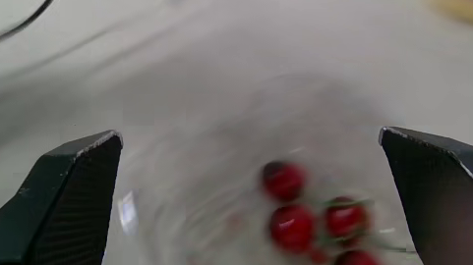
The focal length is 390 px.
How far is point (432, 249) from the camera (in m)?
0.078
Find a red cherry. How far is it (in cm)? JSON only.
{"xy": [292, 223], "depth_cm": 23.4}
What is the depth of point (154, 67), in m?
0.369
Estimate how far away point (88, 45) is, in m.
0.397
